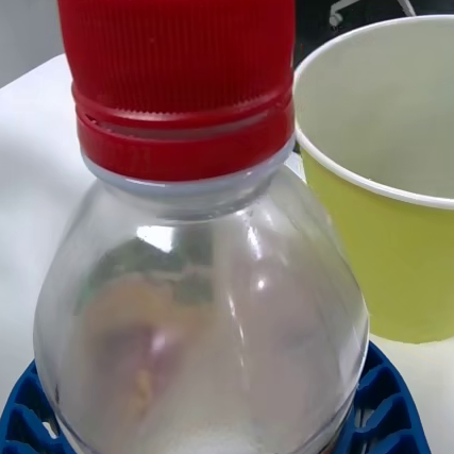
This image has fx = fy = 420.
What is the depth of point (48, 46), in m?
1.805
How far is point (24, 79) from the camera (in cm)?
93.8
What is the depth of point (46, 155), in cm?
71.7
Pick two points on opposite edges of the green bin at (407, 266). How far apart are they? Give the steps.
Physical size ≈ 28.3 cm
Edge pixels: (382, 22), (382, 336)
Size in the image = 336 - 22 = 314 px
